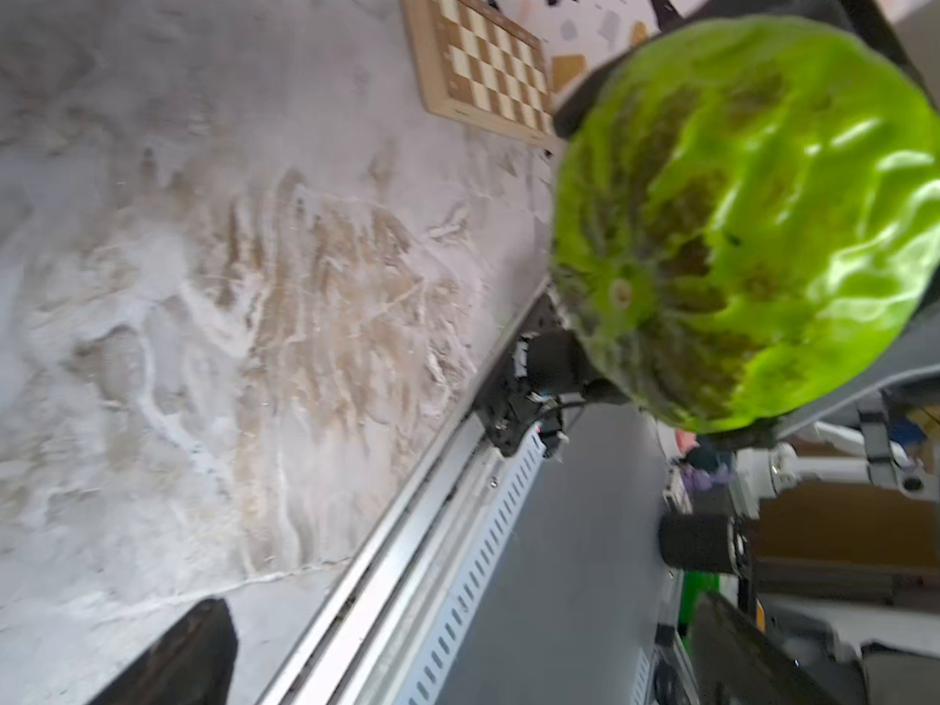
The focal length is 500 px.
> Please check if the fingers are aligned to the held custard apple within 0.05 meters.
No.
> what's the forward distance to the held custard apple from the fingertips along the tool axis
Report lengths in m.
0.011 meters.
